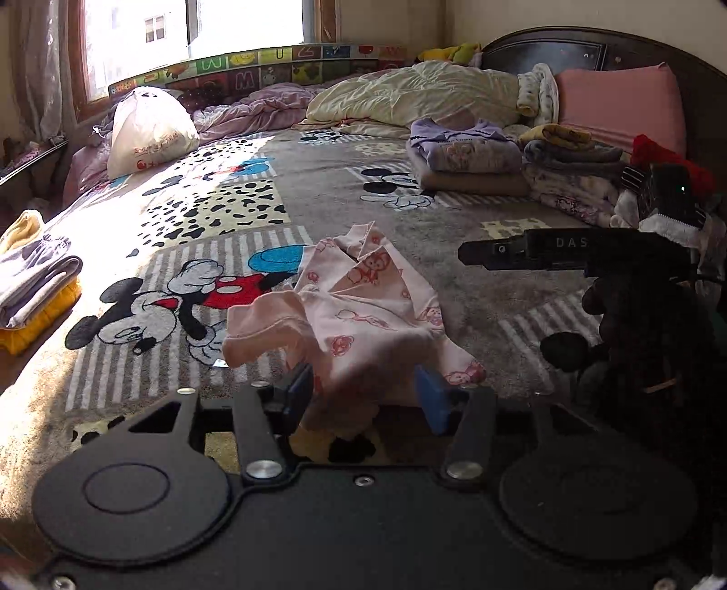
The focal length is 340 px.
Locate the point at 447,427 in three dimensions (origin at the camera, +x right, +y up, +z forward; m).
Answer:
(0.024, -0.039, 0.091)

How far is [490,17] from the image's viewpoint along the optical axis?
4.172 feet

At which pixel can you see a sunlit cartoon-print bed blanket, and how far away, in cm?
(431, 219), 54.7 cm

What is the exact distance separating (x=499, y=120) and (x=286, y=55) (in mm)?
1203

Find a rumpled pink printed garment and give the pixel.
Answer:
(363, 309)

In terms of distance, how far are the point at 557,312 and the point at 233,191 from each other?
0.66 m

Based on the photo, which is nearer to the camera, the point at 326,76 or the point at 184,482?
the point at 184,482

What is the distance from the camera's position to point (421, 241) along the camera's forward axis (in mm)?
487

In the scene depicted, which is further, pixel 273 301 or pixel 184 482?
pixel 273 301

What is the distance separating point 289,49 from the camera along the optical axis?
1.44 m

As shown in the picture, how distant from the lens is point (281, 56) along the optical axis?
4.771 ft

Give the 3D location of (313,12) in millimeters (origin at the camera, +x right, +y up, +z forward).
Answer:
(-292, 1591, 1417)

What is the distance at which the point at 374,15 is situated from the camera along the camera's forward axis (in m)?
1.48

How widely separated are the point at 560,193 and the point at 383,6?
5.665 ft

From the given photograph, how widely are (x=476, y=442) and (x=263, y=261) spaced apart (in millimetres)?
421

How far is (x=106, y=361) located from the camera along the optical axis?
29.3 centimetres

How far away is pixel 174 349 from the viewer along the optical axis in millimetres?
313

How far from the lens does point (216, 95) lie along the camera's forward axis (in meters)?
1.47

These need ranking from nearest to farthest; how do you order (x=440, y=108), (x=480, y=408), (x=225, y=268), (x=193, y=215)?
(x=480, y=408), (x=225, y=268), (x=193, y=215), (x=440, y=108)
